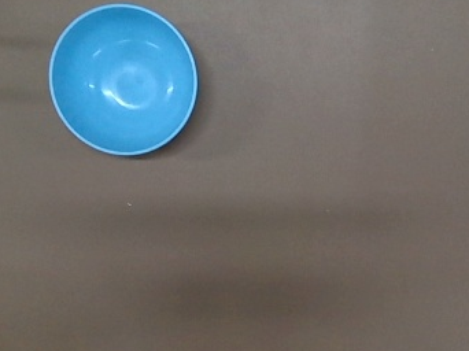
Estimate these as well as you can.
### Does the width of the blue bowl @ (x=122, y=76) fall short of 10 inches?
yes

### Which way, right or left, should the blue bowl @ (x=122, y=76) be shifted to be centred horizontally in the image?
right

